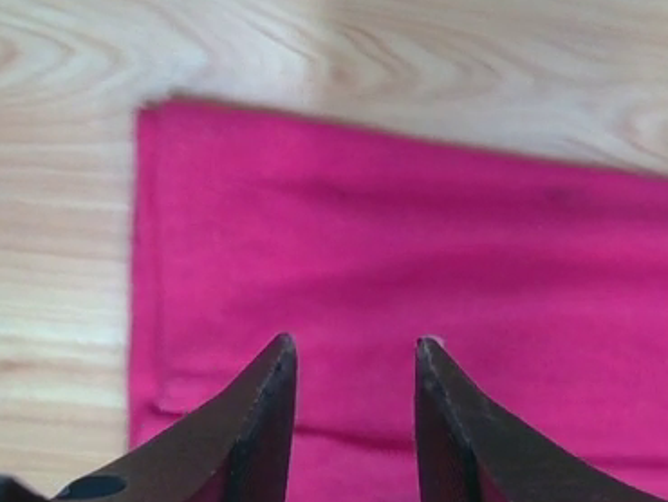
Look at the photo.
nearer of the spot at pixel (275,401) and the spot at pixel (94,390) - The spot at pixel (275,401)
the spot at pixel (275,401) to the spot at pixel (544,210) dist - 18.2 centimetres
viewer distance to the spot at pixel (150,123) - 25.4 centimetres
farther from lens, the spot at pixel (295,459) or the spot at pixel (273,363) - The spot at pixel (295,459)
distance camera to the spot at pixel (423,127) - 25.6 centimetres
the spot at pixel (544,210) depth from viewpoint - 26.3 centimetres
